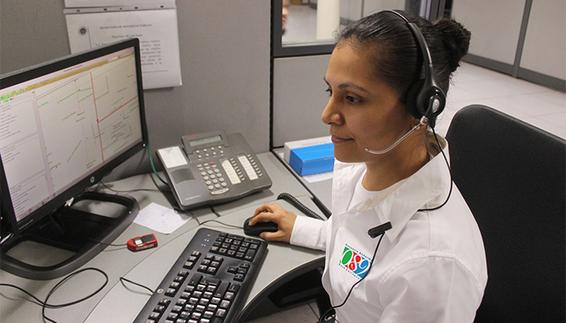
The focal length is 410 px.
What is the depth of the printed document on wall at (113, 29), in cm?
122.1
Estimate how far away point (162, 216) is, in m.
1.139
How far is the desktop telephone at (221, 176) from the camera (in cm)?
125.1
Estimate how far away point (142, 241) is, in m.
1.021
